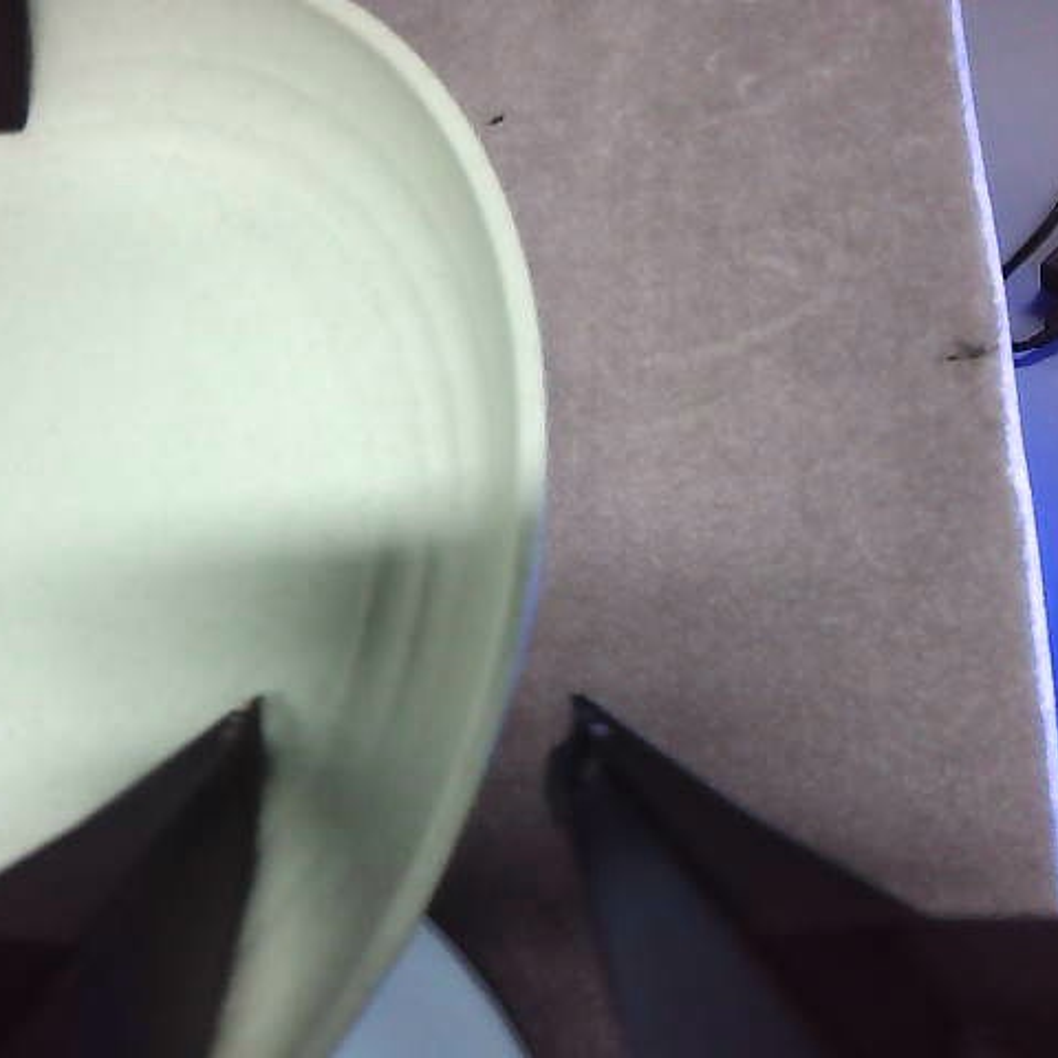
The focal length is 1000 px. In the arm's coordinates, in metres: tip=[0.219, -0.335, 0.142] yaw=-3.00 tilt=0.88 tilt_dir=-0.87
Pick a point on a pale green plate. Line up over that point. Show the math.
Pale green plate: at (120, 419)
Where the gripper would land: (412, 732)
Gap right in the image ≈ -0.042 m
Gap up in the image ≈ 0.050 m
Image right, in the arm's axes = (cos(yaw), sin(yaw)) = (cos(-3.00), sin(-3.00)) = (-0.990, -0.141)
Image up, in the arm's axes = (-sin(yaw), cos(yaw)) = (0.141, -0.990)
Move = gap right * image right + gap up * image up = -0.042 * (-0.990, -0.141) + 0.050 * (0.141, -0.990) = (0.049, -0.044) m
Target = tip + move = (0.219, -0.335) + (0.049, -0.044) = (0.268, -0.379) m
Distance to move = sqrt(0.049^2 + (-0.044)^2) = 0.066 m
Lined up before the move (within 0.02 m)? 0.066 >= 0.02, so no
